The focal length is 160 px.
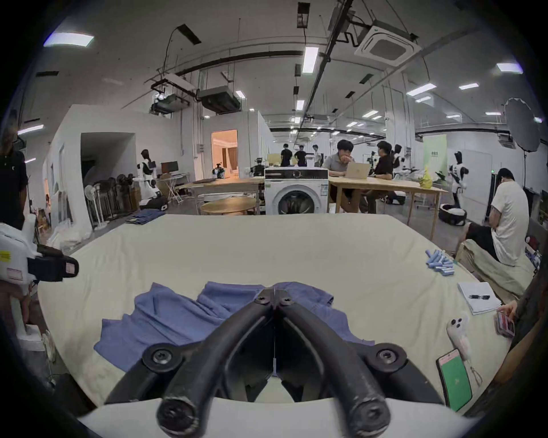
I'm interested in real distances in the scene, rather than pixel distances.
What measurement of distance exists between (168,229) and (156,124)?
5.590m

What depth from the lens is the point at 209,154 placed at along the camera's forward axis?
591.3 centimetres

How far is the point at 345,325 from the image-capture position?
0.858ft

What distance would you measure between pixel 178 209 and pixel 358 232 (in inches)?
152.42

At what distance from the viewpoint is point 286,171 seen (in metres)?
1.387

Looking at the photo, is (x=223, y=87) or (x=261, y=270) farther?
(x=223, y=87)

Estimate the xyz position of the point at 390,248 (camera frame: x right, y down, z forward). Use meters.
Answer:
(0.495, 0.124, 0.566)

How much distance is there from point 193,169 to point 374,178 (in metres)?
5.824

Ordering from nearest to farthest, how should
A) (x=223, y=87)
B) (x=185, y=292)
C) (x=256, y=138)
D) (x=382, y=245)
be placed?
(x=185, y=292) → (x=382, y=245) → (x=223, y=87) → (x=256, y=138)

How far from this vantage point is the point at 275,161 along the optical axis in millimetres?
7070

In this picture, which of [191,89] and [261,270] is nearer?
[261,270]

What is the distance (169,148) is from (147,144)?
1.079 metres

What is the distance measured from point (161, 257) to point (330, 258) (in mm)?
652

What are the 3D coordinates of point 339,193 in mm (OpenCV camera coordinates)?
(628, -244, 1465)

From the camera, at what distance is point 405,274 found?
0.401 m

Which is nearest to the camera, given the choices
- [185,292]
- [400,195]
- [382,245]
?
[185,292]

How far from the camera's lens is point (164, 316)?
0.275 metres

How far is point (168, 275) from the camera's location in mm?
441

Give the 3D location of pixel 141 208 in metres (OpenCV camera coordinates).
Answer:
(-3.079, -0.254, 2.966)

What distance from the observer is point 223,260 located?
1.797 feet

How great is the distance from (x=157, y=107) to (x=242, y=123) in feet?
10.909

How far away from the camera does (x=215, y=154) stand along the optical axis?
6093 millimetres

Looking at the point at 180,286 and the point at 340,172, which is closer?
the point at 180,286
